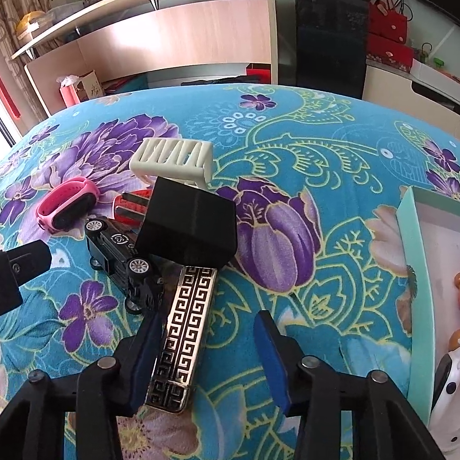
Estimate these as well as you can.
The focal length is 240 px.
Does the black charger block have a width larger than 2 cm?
Yep.
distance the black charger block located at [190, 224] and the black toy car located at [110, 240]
4.7 cm.
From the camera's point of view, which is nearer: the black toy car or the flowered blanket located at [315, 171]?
The black toy car.
